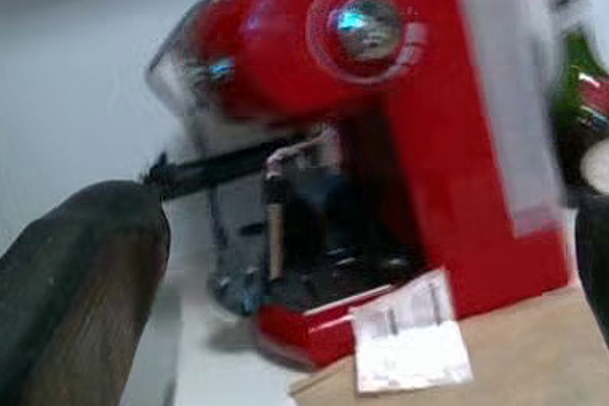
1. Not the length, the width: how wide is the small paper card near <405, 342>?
70mm
